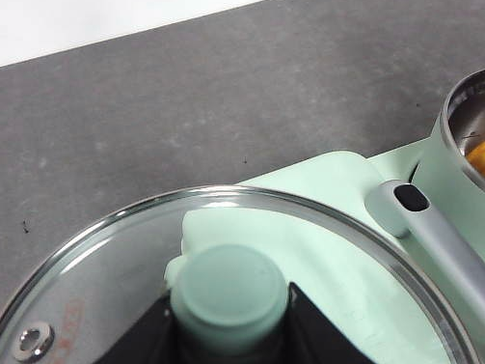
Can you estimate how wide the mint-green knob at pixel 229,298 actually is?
About 1.0 in

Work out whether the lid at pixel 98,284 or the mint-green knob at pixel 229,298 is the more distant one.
The lid

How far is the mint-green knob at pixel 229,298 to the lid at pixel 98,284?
About 3.1 in

